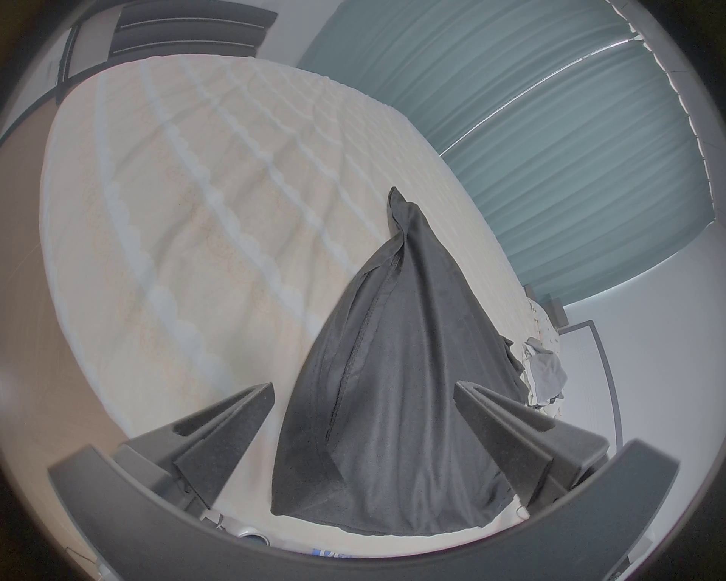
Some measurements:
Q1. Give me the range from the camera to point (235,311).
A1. Around 12.0 centimetres.

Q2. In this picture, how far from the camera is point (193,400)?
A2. Maybe 8.5 centimetres.

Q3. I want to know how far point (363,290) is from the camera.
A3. It's 19.5 centimetres away.

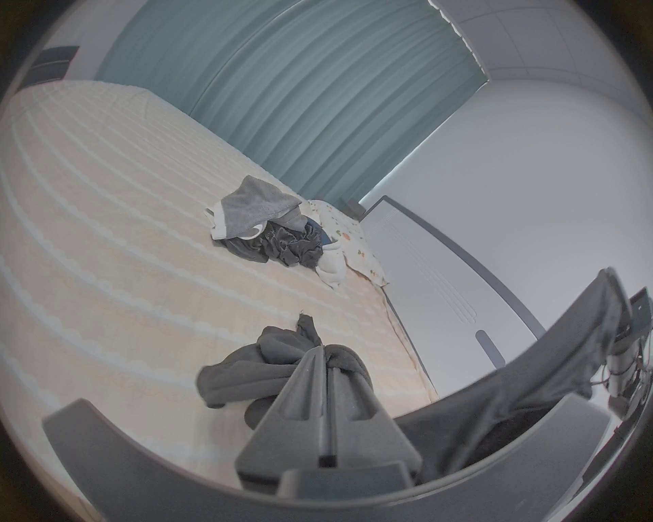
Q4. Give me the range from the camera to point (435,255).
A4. Around 77.5 centimetres.

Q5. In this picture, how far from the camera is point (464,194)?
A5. Maybe 80.5 centimetres.

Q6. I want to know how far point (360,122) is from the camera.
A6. It's 126.1 centimetres away.

